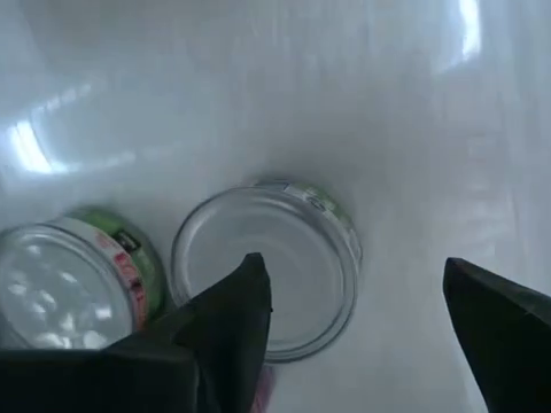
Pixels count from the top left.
Do you know how far the fingertips are from the silver-lidded can near (74, 286), in meters? Reply in plain English.
About 0.157 meters straight-line.
